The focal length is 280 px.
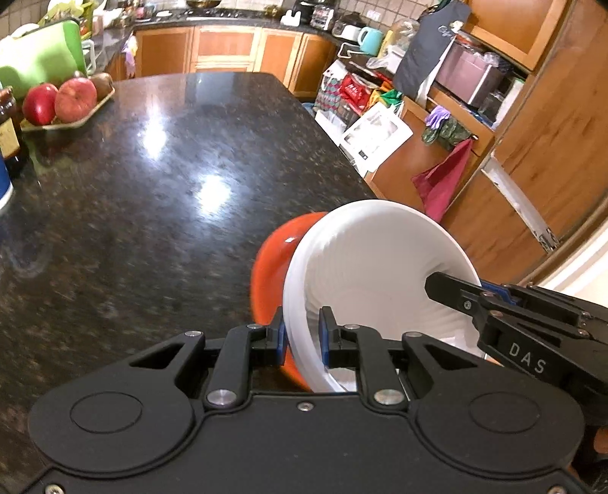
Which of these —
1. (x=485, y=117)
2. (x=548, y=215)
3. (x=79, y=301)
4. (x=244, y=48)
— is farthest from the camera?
(x=244, y=48)

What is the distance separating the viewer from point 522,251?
1.064 meters

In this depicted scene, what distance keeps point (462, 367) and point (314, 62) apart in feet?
9.823

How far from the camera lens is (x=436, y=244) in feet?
0.573

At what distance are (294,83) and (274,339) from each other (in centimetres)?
298.8

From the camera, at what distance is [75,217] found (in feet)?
0.784

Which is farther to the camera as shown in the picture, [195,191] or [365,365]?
[195,191]

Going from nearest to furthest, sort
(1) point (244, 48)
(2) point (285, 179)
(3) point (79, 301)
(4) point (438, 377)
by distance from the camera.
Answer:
(4) point (438, 377) → (3) point (79, 301) → (2) point (285, 179) → (1) point (244, 48)

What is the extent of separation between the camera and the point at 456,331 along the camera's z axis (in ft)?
0.545

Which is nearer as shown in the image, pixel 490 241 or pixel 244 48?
pixel 490 241

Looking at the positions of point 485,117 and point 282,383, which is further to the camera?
point 485,117

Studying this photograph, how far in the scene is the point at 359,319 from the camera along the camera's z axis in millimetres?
182

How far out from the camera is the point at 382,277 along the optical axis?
186 mm

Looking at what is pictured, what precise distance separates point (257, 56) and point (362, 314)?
2720 millimetres

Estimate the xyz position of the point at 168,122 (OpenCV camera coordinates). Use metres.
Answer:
(-0.221, -0.197, 0.379)

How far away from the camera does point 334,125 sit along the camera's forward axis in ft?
6.666

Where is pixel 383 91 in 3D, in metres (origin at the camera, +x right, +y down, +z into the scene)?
(0.520, -1.063, 1.682)

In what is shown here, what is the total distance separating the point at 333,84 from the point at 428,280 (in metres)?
2.495

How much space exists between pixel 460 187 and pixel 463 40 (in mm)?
848

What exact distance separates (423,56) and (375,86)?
1.986ft

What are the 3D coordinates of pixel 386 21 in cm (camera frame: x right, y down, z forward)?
(65.3, -187.8, 172.8)

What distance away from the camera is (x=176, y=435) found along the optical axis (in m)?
0.043

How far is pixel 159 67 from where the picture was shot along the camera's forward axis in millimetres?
1833
